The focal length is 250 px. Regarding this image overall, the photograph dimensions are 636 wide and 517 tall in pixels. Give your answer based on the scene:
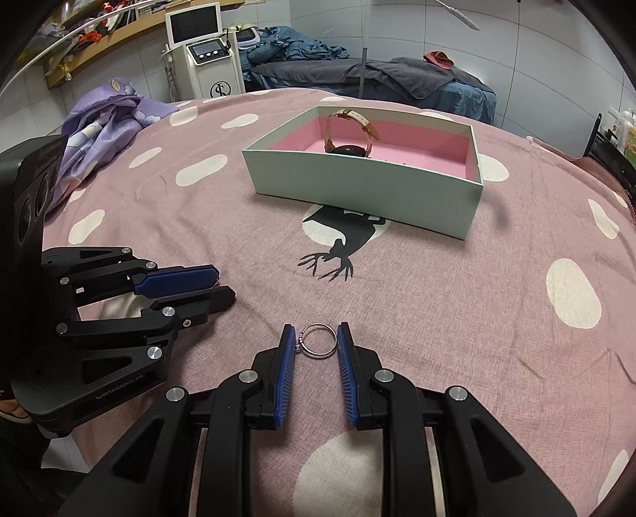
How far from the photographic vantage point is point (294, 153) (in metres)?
0.174

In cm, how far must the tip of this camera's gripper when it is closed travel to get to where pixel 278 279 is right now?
4.7

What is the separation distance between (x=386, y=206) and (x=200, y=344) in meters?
0.158

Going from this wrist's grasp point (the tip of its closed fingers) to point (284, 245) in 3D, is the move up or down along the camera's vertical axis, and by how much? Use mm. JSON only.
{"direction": "up", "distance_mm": 53}

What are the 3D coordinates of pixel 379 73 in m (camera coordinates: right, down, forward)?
(0.217, -0.683, 0.635)

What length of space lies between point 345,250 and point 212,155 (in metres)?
0.248

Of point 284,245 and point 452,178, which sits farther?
point 284,245

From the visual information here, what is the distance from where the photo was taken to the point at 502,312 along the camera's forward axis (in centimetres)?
11.5

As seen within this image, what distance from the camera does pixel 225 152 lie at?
286 millimetres

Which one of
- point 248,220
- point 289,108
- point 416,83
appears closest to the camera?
point 248,220

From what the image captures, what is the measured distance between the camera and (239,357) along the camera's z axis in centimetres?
12.2

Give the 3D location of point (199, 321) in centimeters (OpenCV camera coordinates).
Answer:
(-6.5, 3.0, 12.1)

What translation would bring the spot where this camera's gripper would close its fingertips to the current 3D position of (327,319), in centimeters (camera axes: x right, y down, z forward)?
(0.4, -0.8, 0.4)

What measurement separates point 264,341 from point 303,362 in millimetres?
26

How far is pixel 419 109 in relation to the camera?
0.375 metres

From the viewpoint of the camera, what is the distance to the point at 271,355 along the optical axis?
0.322 ft

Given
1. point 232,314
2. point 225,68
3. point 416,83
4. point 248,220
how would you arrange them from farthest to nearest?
point 225,68 → point 416,83 → point 248,220 → point 232,314

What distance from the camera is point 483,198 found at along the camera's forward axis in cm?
18.6

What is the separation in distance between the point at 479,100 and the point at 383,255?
0.985 metres

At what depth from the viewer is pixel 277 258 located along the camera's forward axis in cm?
16.8

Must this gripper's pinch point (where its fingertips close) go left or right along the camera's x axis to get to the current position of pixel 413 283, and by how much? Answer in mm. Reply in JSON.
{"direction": "right", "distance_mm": 57}

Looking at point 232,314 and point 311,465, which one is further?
point 232,314

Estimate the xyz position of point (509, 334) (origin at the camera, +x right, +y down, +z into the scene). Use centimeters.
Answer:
(11.0, 3.8, 10.5)

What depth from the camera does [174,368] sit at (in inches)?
4.57

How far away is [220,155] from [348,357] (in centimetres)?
29.9

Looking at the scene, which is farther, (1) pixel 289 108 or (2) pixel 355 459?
(1) pixel 289 108

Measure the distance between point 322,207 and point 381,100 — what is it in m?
0.792
